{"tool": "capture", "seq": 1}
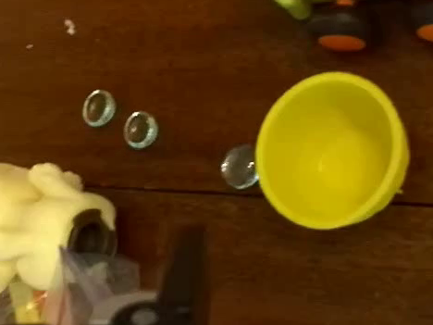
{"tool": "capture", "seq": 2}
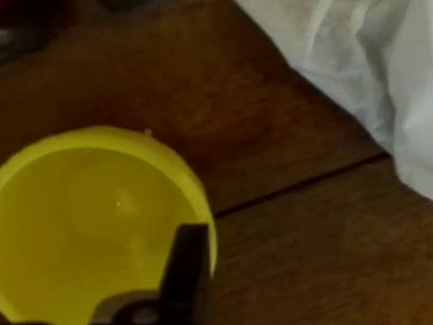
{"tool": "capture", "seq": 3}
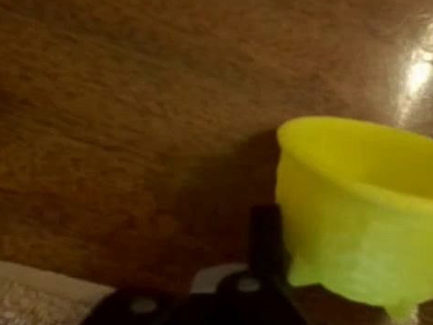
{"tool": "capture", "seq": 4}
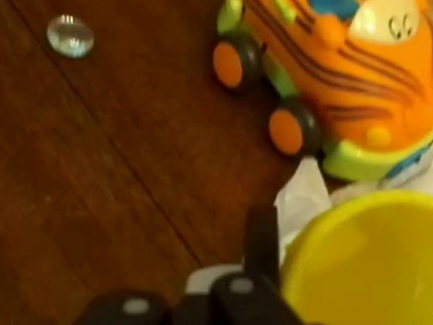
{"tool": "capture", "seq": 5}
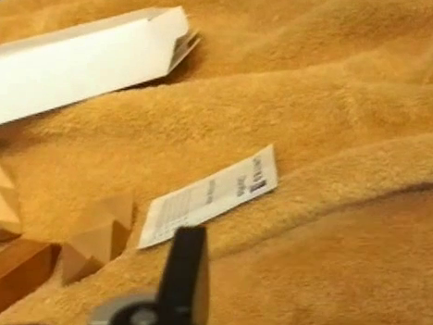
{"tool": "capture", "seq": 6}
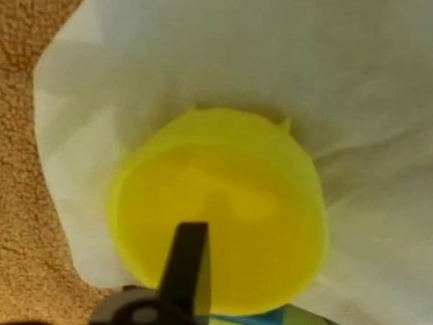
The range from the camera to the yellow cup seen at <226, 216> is 181 millimetres.
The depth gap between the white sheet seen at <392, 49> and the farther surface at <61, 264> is 82 millimetres.
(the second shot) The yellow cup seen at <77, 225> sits 208 millimetres from the camera.
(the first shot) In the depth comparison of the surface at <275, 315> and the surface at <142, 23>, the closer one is the surface at <275, 315>.
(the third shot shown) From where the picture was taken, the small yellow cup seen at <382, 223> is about 139 millimetres away.
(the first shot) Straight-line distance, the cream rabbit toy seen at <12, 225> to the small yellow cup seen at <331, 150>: 149 millimetres.
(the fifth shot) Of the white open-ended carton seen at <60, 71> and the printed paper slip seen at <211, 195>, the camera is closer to the printed paper slip.
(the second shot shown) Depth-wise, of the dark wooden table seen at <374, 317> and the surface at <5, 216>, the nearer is the surface at <5, 216>.
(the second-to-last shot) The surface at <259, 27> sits 483 millimetres from the camera.
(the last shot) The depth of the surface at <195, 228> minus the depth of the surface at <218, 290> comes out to -40 millimetres.
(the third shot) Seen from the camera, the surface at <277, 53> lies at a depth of 200 millimetres.
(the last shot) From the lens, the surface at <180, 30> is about 179 millimetres away.
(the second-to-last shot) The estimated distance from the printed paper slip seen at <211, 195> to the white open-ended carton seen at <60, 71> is 154 millimetres.
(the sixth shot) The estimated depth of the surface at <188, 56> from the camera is 183 millimetres.
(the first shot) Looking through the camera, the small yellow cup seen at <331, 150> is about 288 millimetres away.
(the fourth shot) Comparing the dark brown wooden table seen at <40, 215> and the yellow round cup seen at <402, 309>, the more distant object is the dark brown wooden table.
